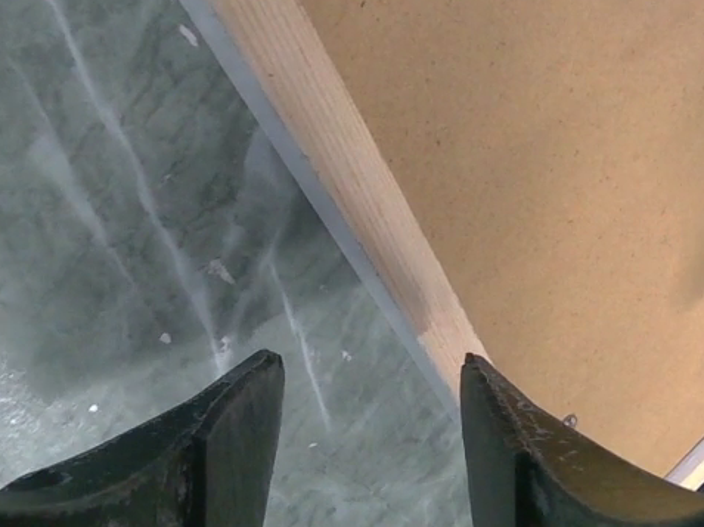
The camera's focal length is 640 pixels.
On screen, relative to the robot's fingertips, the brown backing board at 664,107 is higher.
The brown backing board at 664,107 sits 11.7 cm from the gripper's fingertips.
